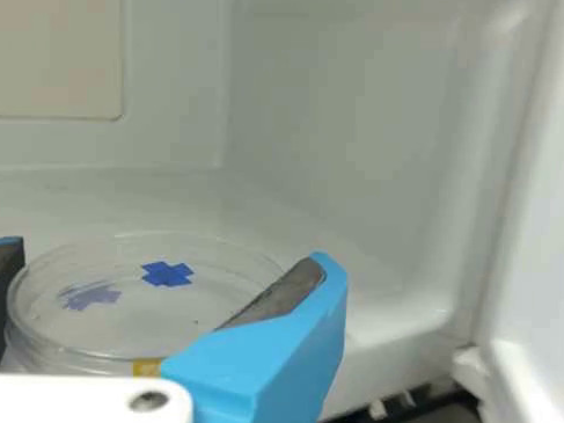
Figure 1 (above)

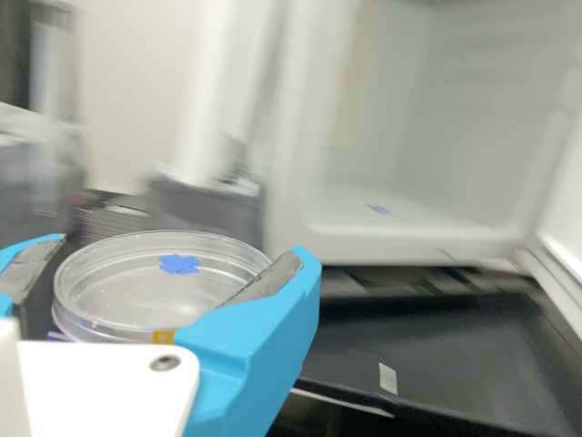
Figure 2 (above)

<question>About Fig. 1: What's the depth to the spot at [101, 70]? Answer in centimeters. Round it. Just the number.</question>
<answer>38</answer>
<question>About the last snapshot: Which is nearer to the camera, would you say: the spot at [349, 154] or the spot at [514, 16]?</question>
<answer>spot at [514, 16]</answer>
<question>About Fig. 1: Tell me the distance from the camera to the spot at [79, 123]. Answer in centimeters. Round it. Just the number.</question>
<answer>38</answer>
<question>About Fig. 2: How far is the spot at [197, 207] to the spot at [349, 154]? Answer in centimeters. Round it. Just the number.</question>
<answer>39</answer>
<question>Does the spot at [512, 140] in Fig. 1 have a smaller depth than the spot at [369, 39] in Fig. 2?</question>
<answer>Yes.</answer>
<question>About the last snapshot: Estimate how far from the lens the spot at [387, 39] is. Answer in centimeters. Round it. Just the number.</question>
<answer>60</answer>
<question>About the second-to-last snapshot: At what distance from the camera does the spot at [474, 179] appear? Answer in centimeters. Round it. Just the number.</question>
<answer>21</answer>
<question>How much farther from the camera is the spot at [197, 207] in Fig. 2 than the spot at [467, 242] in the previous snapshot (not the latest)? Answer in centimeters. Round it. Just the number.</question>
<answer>9</answer>
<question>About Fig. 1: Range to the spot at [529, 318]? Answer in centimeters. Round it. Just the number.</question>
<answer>19</answer>
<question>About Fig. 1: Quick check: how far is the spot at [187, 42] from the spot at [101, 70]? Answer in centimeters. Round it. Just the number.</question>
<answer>7</answer>
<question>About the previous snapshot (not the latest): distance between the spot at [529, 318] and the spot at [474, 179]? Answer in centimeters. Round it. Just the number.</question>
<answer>6</answer>
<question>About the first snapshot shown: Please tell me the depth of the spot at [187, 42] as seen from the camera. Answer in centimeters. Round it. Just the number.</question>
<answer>40</answer>
